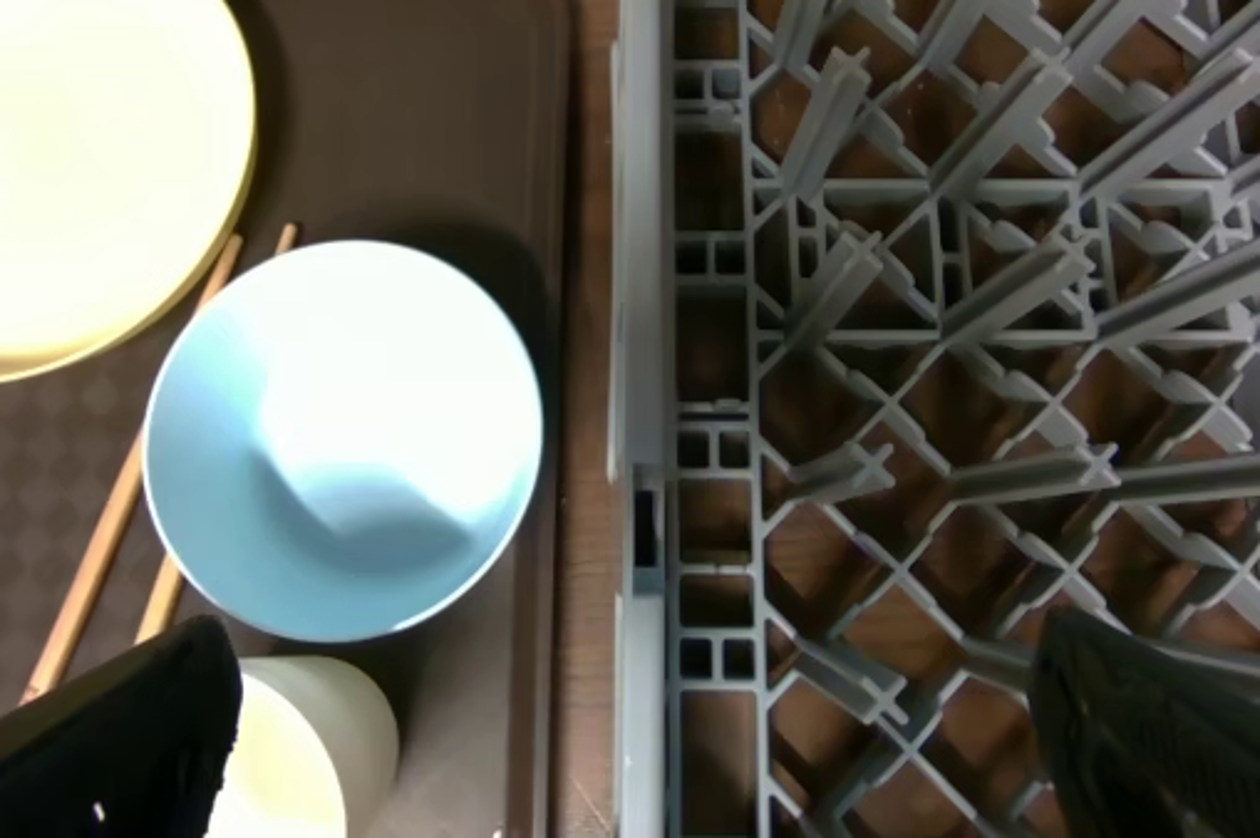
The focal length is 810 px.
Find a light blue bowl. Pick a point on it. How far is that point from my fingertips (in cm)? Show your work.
Where the fingertips would meet: at (615, 683), depth ≈ 9.5 cm
Light blue bowl: at (346, 412), depth ≈ 28.2 cm
Ahead = object depth - fingertip depth = 28.2 - 9.5 = 18.7 cm
Right of the fingertips ≈ -9.5 cm
Down from the fingertips ≈ -2.6 cm
Straight-line distance = √(ahead² + right² + down²) = √(18.7² + (-9.5)² + (-2.6)²) = 21.1 cm
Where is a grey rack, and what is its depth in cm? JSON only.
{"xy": [1107, 383], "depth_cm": 27.7}
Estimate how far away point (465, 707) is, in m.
0.26
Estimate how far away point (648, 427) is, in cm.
18.6
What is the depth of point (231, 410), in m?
0.26
